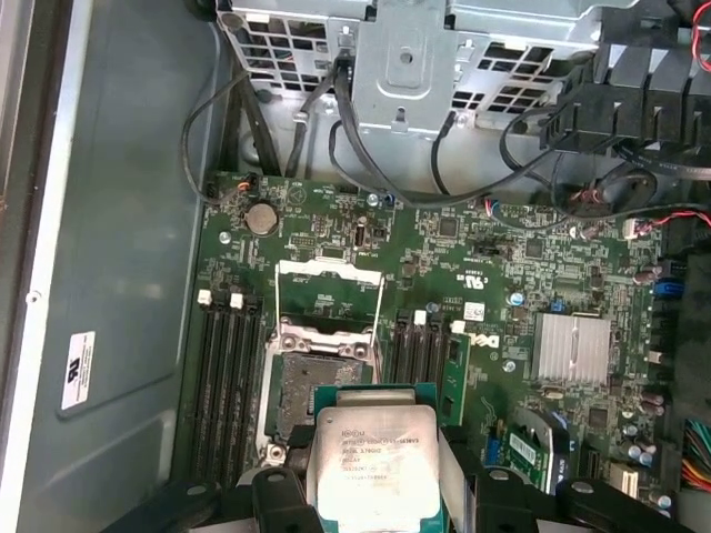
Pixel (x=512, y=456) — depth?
~250 mm
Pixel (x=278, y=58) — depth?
~261 mm
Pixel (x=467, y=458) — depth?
~127 mm
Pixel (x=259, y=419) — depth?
~284 mm
